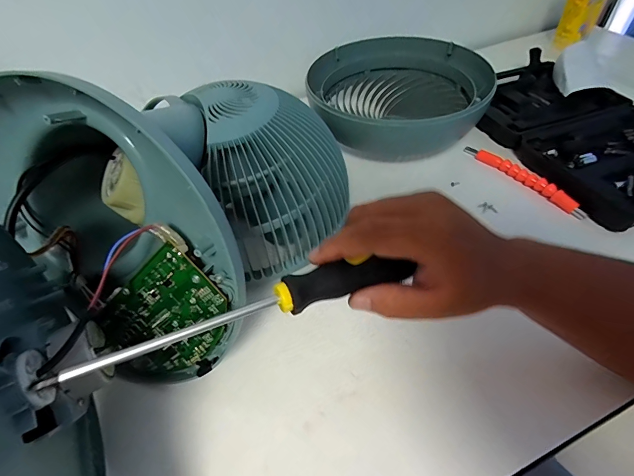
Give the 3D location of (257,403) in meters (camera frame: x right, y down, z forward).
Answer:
(-0.050, 0.139, 0.306)

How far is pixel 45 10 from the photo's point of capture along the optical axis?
77.5 cm

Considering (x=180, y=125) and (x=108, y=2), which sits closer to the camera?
(x=180, y=125)

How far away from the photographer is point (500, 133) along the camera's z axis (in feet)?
1.71

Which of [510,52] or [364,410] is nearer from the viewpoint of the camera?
[364,410]

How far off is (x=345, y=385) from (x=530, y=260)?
0.18 metres

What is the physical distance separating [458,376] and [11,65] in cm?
107.6

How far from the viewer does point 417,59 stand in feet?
1.96

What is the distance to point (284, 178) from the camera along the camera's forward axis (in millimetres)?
395

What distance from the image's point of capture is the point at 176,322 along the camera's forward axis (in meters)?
0.27

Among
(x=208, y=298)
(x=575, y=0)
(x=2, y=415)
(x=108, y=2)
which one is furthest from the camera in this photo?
(x=108, y=2)

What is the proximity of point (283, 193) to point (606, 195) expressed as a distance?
1.240ft

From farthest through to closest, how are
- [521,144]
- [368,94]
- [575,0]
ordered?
[575,0] → [368,94] → [521,144]

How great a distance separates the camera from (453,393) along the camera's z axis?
0.30 meters

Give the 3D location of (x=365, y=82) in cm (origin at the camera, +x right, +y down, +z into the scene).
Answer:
(8.2, -26.5, 61.8)

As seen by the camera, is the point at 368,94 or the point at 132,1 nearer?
the point at 368,94

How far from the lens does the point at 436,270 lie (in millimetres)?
198

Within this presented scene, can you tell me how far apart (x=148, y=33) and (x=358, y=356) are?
904 mm

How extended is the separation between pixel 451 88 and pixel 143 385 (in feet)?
1.87

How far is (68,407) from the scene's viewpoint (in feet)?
0.75

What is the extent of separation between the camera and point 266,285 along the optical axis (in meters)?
0.37

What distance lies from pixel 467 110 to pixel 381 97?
0.684ft

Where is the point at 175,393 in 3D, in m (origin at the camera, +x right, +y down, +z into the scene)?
(-0.123, 0.135, 0.315)
